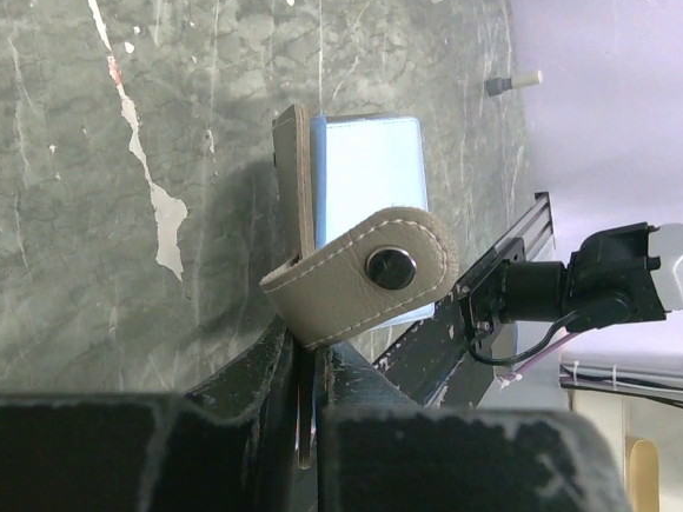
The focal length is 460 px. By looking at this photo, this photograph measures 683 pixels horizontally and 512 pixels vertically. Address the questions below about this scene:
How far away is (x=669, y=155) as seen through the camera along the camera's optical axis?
623 millimetres

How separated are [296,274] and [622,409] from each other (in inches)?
33.98

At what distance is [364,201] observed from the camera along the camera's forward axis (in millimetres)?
188

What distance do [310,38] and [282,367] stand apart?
22.5 centimetres

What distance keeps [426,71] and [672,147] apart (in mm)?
432

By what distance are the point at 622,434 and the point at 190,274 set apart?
33.25 inches

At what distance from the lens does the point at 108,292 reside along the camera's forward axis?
164mm

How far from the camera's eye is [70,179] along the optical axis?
0.509 ft

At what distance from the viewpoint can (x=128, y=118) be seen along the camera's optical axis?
174 mm

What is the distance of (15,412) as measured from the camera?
34mm

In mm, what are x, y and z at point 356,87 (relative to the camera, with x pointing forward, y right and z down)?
(302, 9, -110)

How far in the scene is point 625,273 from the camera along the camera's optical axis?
39.4 cm

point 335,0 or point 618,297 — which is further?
point 618,297

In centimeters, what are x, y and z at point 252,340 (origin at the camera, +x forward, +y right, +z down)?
(21.9, -4.3, 4.1)

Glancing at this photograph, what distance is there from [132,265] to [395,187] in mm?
110

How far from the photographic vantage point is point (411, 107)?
36.6 cm

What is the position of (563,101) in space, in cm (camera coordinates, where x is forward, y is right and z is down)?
(67.2, 32.1, -22.3)

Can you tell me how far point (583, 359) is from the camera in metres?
0.755

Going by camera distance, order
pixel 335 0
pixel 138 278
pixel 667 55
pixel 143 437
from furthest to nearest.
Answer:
1. pixel 667 55
2. pixel 335 0
3. pixel 138 278
4. pixel 143 437

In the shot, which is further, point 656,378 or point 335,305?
point 656,378

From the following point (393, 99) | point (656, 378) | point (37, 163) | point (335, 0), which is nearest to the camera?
point (37, 163)

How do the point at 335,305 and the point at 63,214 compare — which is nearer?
the point at 335,305

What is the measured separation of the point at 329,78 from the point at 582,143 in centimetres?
53.8
